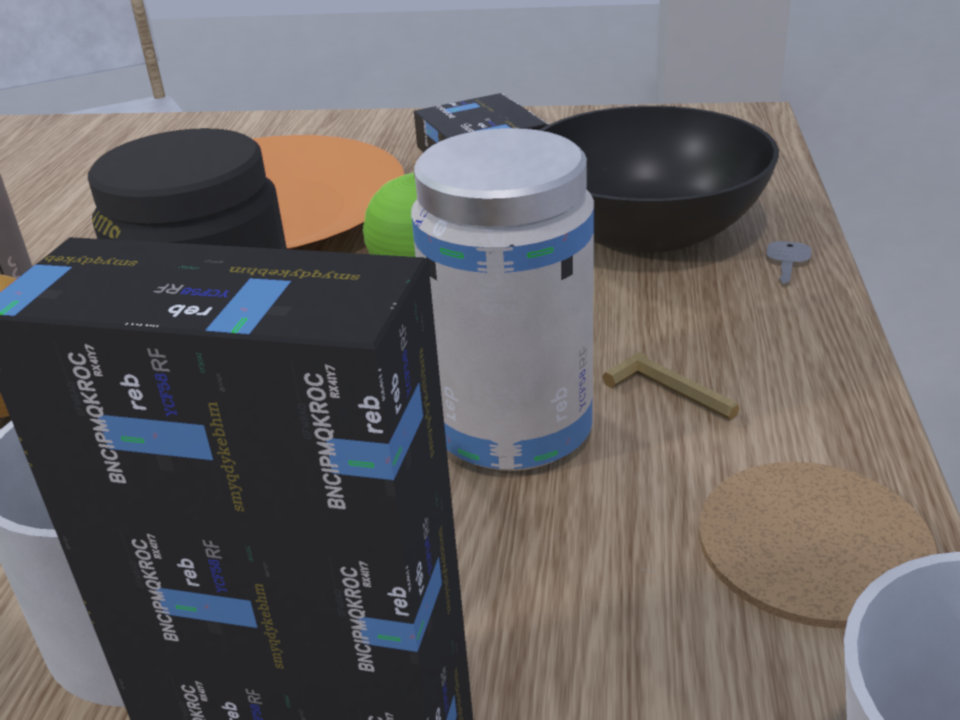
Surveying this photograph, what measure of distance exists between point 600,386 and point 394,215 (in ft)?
0.488

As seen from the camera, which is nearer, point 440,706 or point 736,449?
point 440,706

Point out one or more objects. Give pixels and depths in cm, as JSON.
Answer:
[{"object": "coaster", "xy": [807, 538], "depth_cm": 37.7}, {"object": "bowl", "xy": [668, 169], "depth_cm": 64.5}]

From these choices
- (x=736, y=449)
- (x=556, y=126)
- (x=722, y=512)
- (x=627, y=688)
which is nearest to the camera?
(x=627, y=688)

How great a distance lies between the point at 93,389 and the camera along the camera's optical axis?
21.3cm

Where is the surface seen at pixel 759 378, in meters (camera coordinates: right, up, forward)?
(0.133, -0.009, 0.474)

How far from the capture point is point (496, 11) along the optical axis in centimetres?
469.4

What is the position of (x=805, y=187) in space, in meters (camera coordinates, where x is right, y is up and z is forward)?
(0.213, 0.113, 0.650)

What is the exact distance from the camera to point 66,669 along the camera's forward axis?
0.332m

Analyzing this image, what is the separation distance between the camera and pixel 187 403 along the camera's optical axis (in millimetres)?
209

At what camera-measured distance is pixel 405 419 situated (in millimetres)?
212

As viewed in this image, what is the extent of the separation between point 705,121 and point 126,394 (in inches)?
19.72

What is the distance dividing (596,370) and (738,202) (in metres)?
0.135

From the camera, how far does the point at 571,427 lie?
419 millimetres

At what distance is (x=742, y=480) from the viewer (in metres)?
0.407

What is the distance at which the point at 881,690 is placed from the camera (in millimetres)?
272

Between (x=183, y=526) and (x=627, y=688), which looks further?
(x=627, y=688)

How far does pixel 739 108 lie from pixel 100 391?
0.667 meters
